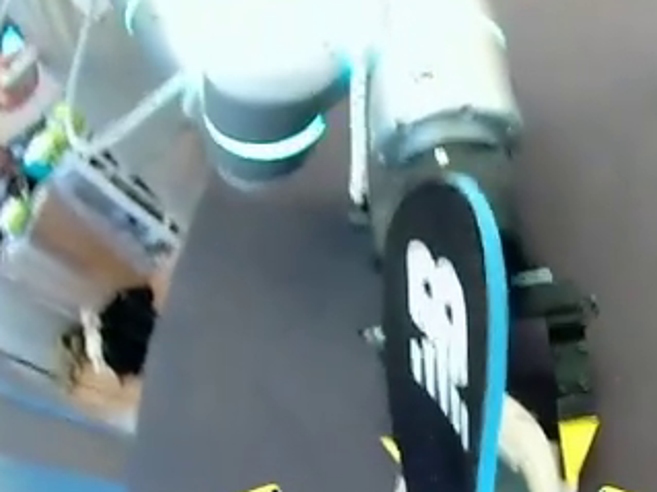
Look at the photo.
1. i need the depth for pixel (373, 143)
approximately 0.256 m
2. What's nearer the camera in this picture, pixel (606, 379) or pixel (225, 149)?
pixel (606, 379)
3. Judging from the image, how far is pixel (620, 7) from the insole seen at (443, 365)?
approximately 0.565 m
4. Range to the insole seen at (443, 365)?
approximately 0.128 m
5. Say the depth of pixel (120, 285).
approximately 1.935 m
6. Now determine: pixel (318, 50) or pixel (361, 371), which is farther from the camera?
pixel (361, 371)
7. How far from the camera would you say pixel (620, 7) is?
approximately 0.413 m
